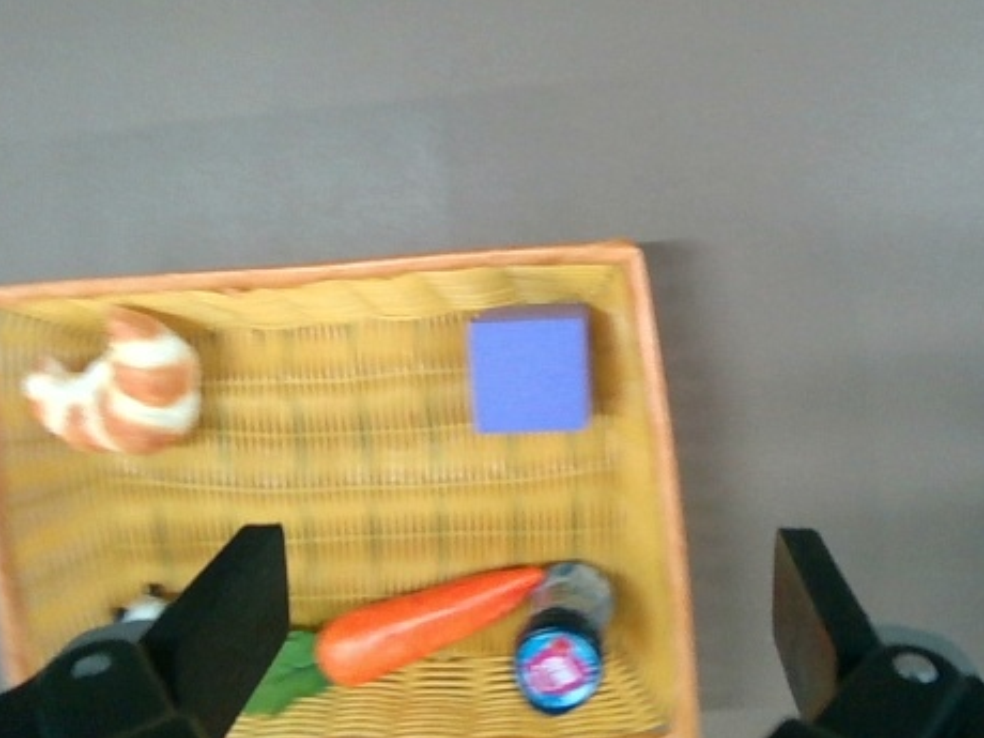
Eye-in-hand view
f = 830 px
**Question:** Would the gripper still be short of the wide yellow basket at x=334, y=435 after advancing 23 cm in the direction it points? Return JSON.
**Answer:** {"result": true}

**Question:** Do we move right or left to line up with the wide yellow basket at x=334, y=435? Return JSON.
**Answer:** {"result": "left"}

